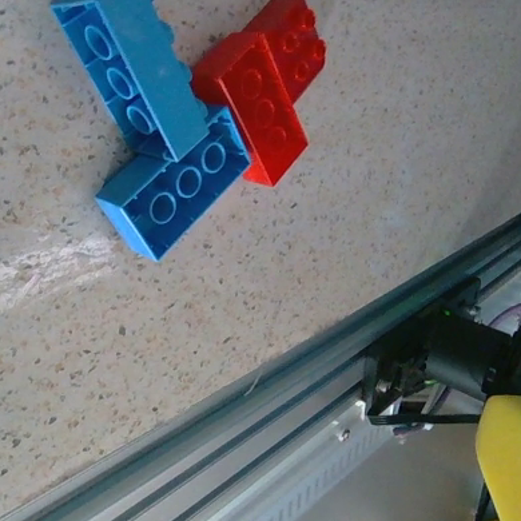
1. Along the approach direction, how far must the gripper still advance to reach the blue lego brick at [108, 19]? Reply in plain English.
Looking down the gripper's axis, the fingertips are behind the blue lego brick at [108, 19] by 10.6 cm.
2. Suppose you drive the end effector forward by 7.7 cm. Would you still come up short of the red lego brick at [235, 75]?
Yes
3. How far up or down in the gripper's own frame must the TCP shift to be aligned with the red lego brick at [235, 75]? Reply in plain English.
The up/down move of the end effector in its own frame that lines it up with the red lego brick at [235, 75] is 3.1 cm up.
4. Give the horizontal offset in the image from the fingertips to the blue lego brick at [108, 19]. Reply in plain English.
Relative to the jaws, the side-to-side position of the blue lego brick at [108, 19] is 3.5 cm to the left.
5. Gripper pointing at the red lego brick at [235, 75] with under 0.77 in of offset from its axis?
No
